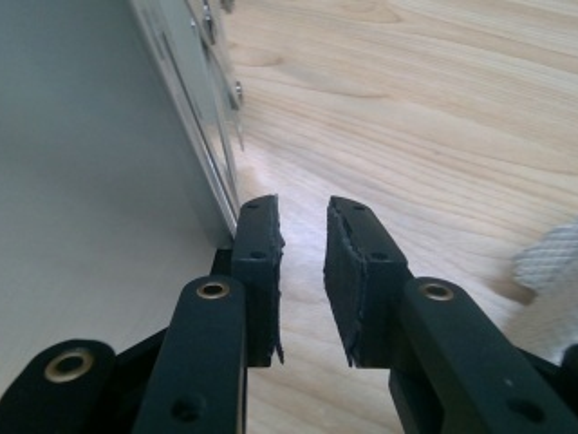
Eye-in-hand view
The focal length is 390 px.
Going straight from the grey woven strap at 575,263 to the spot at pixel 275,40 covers 190mm.
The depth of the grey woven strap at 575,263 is 135mm.
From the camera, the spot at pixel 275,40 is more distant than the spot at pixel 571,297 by 114mm.
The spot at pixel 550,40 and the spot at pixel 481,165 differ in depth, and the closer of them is the spot at pixel 481,165.
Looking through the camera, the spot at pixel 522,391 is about 52mm away.
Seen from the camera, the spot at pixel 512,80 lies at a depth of 207mm.
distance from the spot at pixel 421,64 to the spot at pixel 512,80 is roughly 46mm
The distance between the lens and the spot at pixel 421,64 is 217mm.
